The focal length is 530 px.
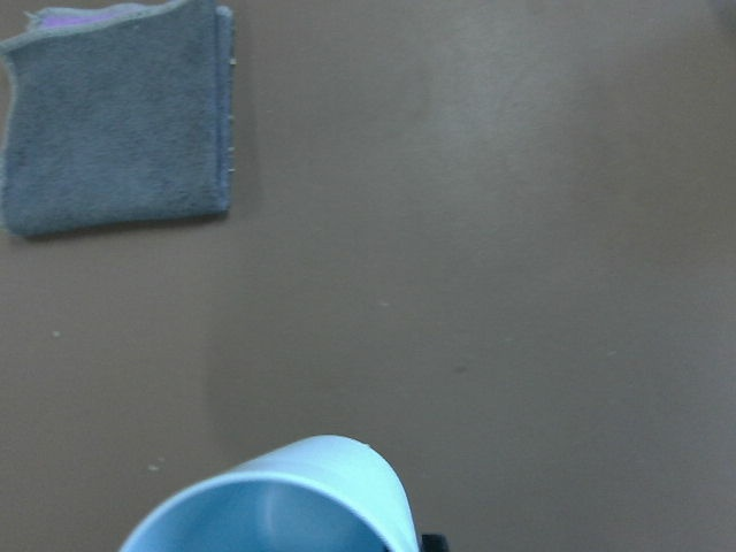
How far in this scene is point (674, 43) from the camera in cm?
25.1

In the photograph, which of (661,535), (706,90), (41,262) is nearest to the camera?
(661,535)

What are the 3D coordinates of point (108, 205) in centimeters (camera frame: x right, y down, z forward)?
(-13.0, -3.4, 26.4)

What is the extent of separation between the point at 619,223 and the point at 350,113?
0.14 m

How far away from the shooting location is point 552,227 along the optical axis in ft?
0.79

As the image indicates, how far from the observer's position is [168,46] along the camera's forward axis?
0.28m

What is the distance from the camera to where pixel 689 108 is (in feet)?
0.80

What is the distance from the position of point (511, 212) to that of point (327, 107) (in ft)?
0.35

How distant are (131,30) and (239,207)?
0.12 meters

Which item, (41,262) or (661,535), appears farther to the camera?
(41,262)

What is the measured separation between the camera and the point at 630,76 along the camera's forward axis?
251 millimetres

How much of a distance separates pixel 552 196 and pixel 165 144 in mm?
192

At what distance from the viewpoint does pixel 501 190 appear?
248 mm

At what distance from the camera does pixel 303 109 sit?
274 mm

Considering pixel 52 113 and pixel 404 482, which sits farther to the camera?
pixel 52 113

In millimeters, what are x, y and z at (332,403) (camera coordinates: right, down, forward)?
(-16, 58, 239)

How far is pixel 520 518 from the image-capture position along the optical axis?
8.52 inches

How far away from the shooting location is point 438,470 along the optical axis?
0.23m

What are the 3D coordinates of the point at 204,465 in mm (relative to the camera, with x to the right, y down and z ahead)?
(-75, 87, 242)

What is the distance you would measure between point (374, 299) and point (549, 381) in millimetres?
84

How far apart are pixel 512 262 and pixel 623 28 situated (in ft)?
0.42

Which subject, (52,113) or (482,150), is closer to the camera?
(482,150)

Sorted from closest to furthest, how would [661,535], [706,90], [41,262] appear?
[661,535] → [706,90] → [41,262]
